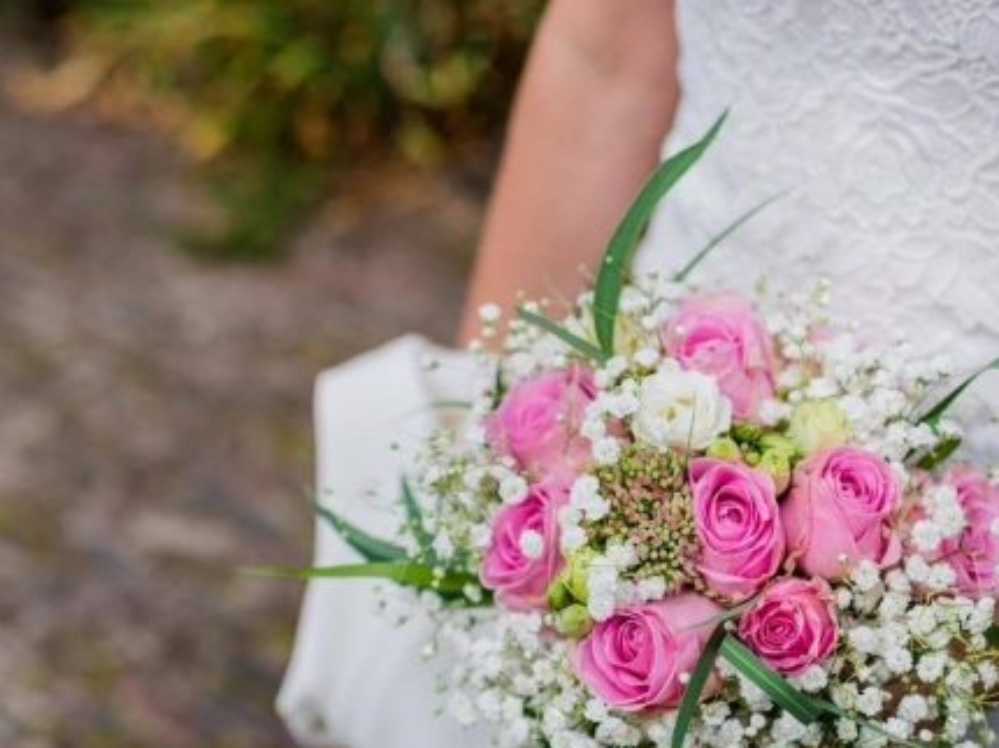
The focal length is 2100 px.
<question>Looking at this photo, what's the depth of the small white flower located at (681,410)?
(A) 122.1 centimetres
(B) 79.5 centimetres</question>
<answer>B</answer>
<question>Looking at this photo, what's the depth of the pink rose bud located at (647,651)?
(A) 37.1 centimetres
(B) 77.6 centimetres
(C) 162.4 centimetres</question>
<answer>B</answer>
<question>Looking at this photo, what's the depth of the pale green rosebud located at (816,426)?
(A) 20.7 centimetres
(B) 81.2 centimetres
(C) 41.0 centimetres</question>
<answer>B</answer>
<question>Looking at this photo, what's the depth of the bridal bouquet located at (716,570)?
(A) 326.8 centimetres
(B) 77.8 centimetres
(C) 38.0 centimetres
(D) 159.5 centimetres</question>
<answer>B</answer>
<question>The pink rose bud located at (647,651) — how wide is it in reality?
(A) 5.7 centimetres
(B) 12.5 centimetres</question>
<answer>A</answer>
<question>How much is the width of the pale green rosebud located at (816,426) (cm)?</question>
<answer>2.3 centimetres.</answer>
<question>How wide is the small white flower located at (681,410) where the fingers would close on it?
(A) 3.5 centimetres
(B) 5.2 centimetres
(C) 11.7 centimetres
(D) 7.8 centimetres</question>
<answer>A</answer>
